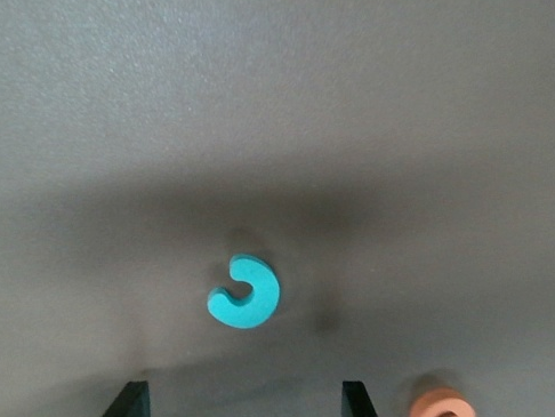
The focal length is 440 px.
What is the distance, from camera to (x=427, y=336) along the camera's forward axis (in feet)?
0.567

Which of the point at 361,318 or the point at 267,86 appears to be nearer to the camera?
the point at 267,86

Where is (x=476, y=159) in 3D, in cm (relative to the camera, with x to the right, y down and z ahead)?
(7.3, -1.8, 16.3)

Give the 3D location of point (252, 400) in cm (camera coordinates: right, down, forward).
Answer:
(-0.9, 7.3, 16.5)

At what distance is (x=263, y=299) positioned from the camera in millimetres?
151

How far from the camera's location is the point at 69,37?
134mm

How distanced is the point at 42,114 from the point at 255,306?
0.091m

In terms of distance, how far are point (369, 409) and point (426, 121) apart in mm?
98

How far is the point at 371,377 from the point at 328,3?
0.137 m

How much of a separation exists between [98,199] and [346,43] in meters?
0.096

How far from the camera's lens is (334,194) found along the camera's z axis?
156 mm

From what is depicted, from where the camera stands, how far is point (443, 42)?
153 mm

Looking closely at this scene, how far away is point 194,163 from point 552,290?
151 mm

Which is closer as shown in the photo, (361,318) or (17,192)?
(17,192)

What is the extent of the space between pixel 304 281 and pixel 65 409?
98mm

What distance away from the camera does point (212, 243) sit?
0.152 meters

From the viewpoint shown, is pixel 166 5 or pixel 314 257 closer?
pixel 166 5

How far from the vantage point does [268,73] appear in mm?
146

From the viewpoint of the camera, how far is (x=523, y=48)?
158mm

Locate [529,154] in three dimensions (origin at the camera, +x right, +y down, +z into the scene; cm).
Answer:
(9.4, -2.0, 16.6)

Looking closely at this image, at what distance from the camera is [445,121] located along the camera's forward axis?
0.158 metres
